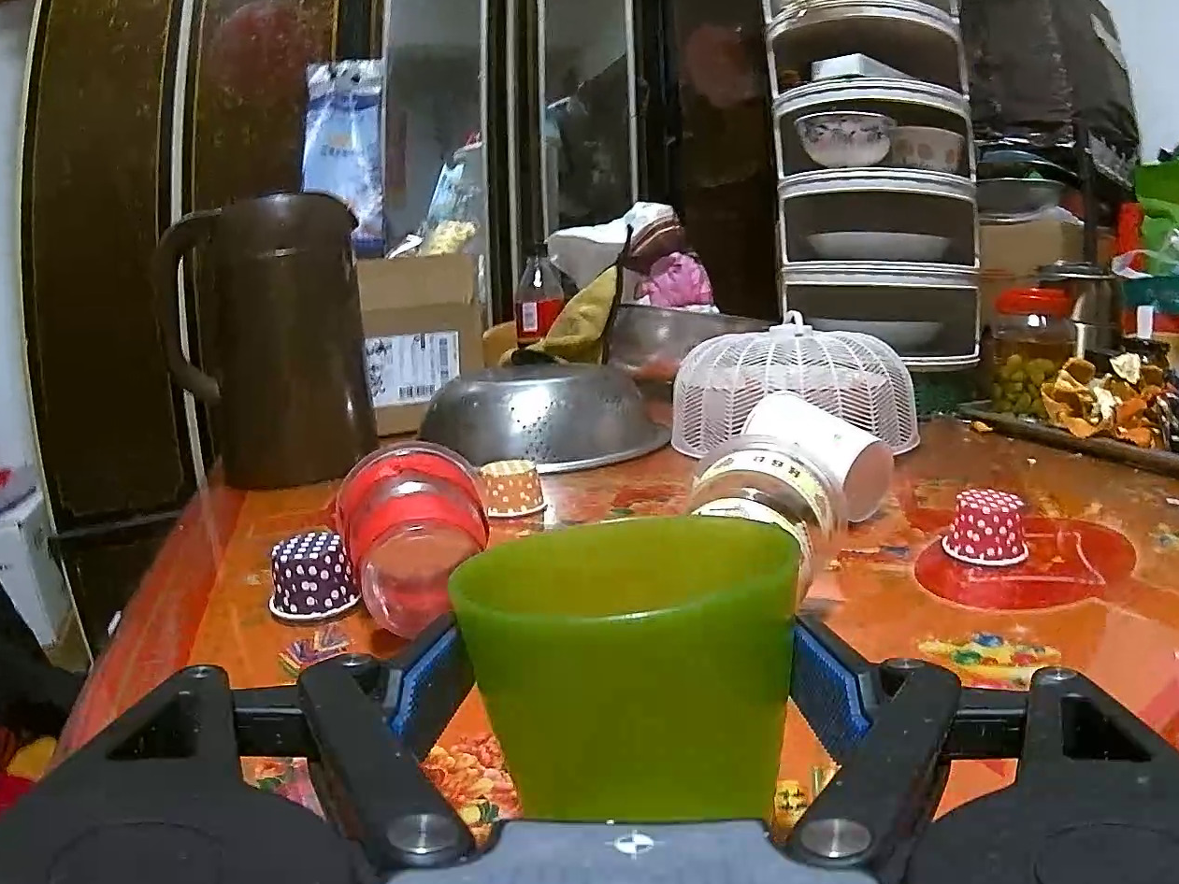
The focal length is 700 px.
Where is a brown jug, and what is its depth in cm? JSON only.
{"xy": [287, 393], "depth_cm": 53.7}
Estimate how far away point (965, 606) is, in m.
0.287
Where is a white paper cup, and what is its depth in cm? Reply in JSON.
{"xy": [853, 457], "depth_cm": 37.5}
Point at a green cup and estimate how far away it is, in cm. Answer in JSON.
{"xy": [629, 651], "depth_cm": 11.0}
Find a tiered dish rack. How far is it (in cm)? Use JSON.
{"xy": [889, 279], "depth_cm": 64.9}
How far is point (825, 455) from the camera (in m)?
0.386
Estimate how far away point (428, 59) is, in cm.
108.9
